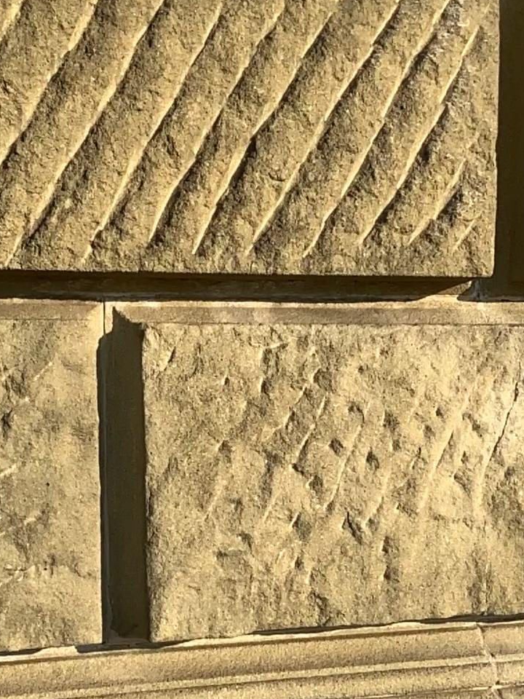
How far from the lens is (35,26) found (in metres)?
1.53

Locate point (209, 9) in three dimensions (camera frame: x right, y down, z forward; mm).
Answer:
(-71, -452, 1602)

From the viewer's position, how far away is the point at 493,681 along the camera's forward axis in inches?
69.2

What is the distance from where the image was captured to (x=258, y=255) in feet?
5.27

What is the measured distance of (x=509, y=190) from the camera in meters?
1.82

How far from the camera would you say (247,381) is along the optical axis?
1.61 m

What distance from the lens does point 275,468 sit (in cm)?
162

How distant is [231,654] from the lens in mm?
1670

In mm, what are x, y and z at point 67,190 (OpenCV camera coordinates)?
(-253, -205, 1529)

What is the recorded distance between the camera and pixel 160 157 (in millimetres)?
1567

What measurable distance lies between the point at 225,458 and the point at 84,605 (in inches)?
11.0

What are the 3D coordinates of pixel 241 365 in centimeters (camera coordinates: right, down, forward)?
(-3, 2, 162)

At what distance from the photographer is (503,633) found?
1822 mm

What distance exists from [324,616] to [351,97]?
73 cm
